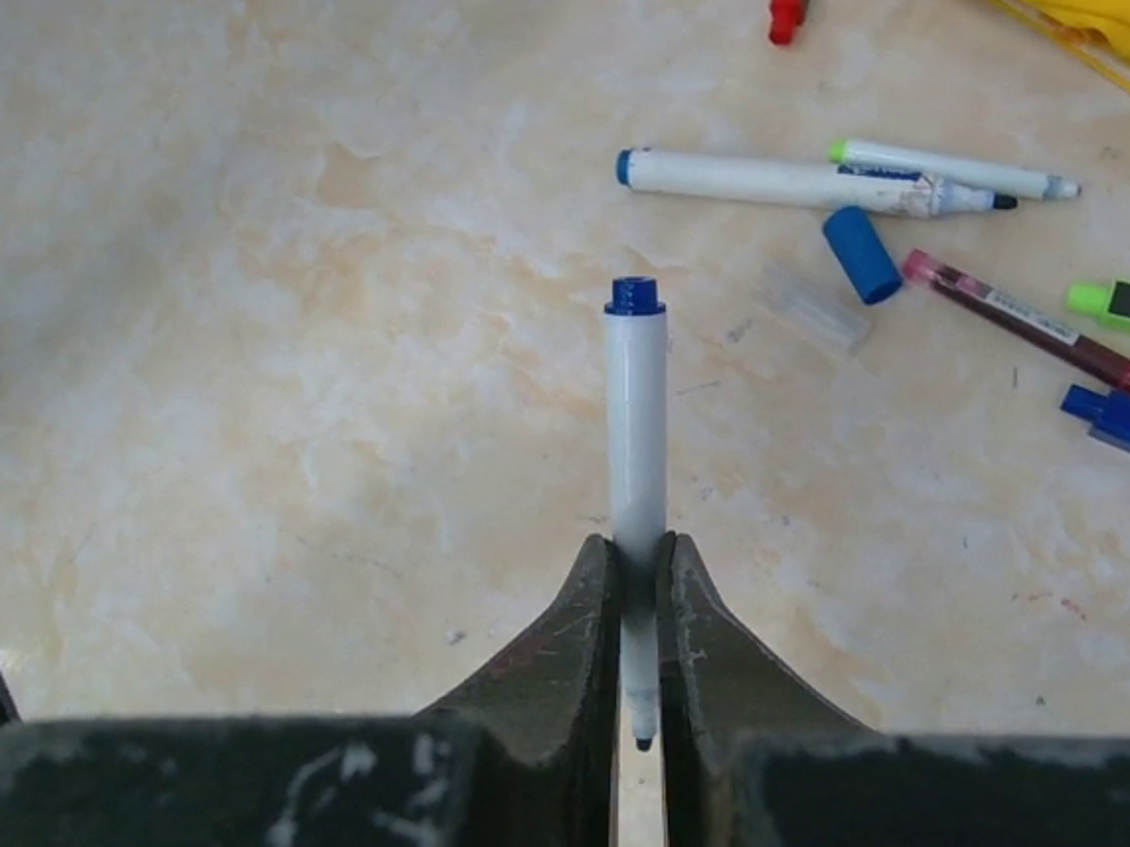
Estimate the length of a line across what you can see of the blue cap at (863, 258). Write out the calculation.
Actual size ≈ 3.3 cm
Opposite edges: (838, 212), (886, 298)
Apparent size = √((886 - 838)² + (298 - 212)²) = 98 px
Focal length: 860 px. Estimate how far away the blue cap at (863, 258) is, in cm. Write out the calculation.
Distance from the camera = focal length · actual size / apparent size = 860 · 3.3 / 98 = 29.0 cm
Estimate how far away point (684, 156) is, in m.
0.30
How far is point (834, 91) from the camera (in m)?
0.31
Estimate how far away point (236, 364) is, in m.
0.35
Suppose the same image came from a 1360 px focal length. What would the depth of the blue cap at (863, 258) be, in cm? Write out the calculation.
Distance from the camera = focal length · actual size / apparent size = 1360 · 3.3 / 98 = 45.8 cm
